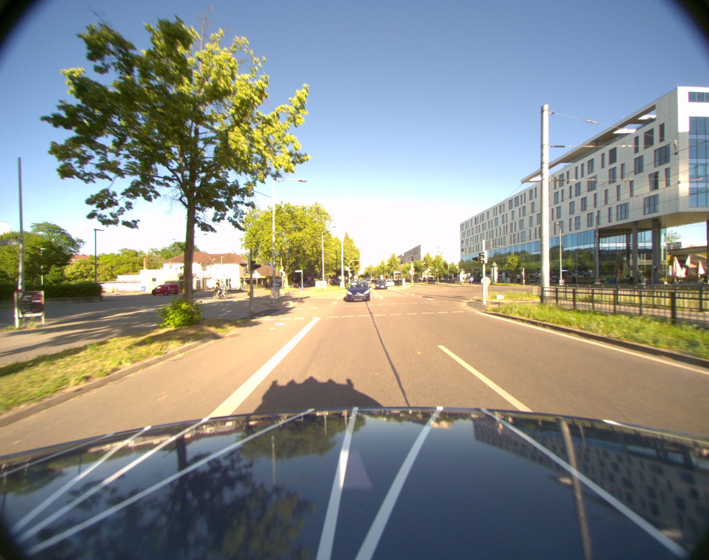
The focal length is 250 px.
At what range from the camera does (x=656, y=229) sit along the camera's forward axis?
131 ft

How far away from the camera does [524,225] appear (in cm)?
6860

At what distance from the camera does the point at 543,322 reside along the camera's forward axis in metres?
7.60

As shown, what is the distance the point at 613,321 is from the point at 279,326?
10.8m

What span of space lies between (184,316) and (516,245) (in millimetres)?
83278

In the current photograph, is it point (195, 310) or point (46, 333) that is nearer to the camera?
point (195, 310)

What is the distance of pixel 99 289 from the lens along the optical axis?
21236mm

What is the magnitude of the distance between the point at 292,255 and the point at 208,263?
27756 mm

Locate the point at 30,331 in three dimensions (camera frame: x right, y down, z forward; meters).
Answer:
(-10.92, 1.62, 8.36)

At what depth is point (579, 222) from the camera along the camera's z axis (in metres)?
51.6

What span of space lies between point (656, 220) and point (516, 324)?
180ft

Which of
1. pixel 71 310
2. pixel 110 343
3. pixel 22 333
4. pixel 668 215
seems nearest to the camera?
pixel 110 343

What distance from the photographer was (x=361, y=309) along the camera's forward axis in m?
14.0

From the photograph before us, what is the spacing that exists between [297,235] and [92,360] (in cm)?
3550

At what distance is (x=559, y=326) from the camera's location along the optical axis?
715cm

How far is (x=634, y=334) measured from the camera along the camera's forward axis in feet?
19.3

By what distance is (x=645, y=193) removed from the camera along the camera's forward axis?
3976cm

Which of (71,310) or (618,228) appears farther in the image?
(618,228)

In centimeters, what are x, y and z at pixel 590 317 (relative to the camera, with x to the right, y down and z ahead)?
(741, 109, 787)

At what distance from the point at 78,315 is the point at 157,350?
38.3 ft

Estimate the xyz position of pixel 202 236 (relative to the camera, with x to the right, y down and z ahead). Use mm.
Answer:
(-4867, -1470, 7895)

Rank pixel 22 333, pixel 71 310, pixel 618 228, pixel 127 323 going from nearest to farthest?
pixel 22 333
pixel 127 323
pixel 71 310
pixel 618 228
